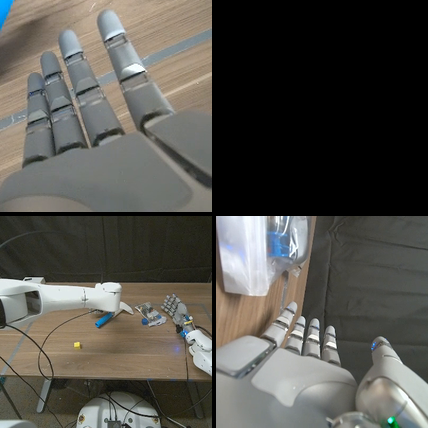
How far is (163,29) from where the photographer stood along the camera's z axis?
0.997 feet

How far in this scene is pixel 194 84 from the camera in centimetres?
45.3

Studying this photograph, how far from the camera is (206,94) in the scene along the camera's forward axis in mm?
507

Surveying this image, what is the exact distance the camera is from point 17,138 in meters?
0.298

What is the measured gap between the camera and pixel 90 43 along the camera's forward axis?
254mm

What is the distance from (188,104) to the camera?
0.498 metres

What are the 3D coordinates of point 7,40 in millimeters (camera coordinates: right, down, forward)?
(-87, -54, 194)

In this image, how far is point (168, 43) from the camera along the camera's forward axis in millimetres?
331

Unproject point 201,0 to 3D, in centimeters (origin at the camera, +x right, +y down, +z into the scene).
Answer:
(10.3, -11.1, 30.6)

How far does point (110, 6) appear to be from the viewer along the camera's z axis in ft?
0.773

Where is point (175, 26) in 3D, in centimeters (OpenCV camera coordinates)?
(7.7, -8.8, 31.2)

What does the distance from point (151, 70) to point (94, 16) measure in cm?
14.4

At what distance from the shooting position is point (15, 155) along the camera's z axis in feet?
1.060
